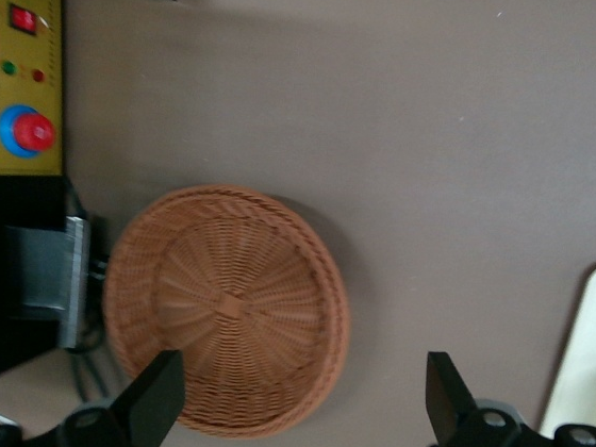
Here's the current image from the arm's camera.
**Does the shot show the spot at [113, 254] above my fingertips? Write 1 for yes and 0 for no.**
1

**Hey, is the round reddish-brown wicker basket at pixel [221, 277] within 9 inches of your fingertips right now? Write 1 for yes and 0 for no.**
0

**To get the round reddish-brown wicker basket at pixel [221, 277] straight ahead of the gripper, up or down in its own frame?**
down

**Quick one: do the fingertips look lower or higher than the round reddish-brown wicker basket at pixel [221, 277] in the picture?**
lower

